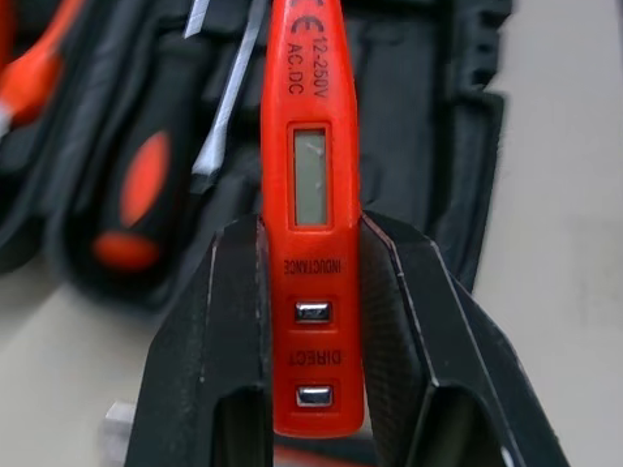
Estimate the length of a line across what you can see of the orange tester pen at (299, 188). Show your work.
Actual size ≈ 1.7 cm
Opposite edges: (262, 189), (358, 187)
Size in pixels = sqrt((358 - 262)^2 + (189 - 187)^2) = 96 px
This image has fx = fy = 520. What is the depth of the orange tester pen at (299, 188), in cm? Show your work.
Depth = focal length * actual size / size in pixels = 520 * 1.7 / 96 = 9.2 cm
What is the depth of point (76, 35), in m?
0.218
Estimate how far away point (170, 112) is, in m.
0.204
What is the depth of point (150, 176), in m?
0.195
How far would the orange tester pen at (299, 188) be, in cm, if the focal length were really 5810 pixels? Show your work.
Depth = focal length * actual size / size in pixels = 5810 * 1.7 / 96 = 102.9 cm
